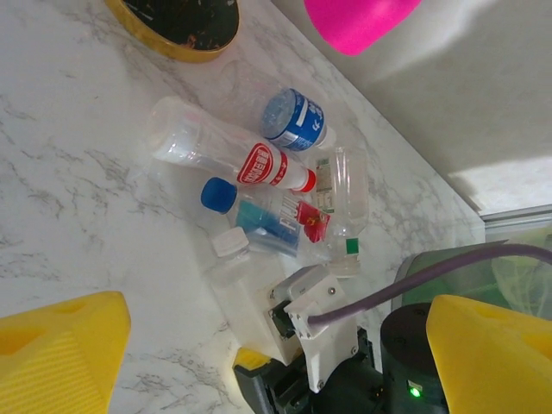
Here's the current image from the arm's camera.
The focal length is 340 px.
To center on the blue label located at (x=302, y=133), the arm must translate right.
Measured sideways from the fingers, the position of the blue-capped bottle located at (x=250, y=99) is 0.037 m left.
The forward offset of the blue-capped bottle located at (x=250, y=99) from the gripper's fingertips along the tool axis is 0.352 m.
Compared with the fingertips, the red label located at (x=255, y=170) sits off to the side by 0.024 m left.
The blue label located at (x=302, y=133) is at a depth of 0.381 m.
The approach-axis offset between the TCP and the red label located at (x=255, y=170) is 0.239 m.
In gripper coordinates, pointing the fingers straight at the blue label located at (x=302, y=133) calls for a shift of 0.024 m right and 0.044 m down.
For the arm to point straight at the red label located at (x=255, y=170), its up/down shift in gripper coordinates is 0.062 m down.
